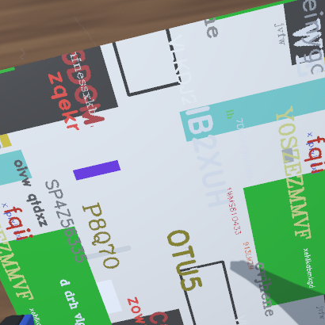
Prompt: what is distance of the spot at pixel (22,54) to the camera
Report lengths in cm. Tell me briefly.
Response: The camera is separated from the spot at pixel (22,54) by 15.7 cm.

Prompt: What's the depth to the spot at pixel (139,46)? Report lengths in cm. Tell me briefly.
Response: From the viewpoint of this photo, the spot at pixel (139,46) is 15.3 cm away.

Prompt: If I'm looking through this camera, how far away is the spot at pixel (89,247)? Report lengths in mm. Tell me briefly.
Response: The spot at pixel (89,247) has a depth from the camera of 182 mm.

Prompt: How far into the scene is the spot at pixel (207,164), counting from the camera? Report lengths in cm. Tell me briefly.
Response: Seen from the camera, the spot at pixel (207,164) lies at a depth of 16.6 cm.

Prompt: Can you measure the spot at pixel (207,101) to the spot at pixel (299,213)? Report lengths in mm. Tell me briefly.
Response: Going straight from the spot at pixel (207,101) to the spot at pixel (299,213) covers 70 mm.

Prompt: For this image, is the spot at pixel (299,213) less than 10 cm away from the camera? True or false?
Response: False.

